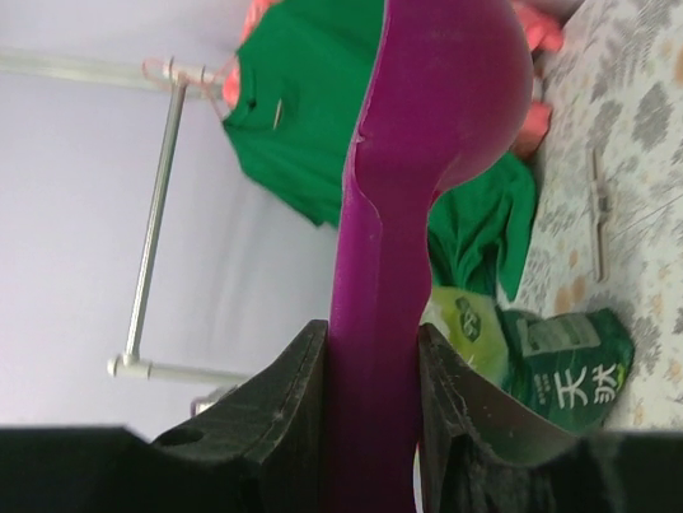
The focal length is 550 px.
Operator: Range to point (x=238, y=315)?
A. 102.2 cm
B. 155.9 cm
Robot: A.
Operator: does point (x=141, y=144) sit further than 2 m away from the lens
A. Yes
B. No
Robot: B.
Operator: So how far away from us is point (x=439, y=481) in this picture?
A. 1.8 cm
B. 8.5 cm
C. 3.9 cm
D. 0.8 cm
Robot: B.
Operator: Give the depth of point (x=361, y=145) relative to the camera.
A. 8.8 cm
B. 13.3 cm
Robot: B.
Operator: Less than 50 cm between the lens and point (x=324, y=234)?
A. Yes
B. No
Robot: B.
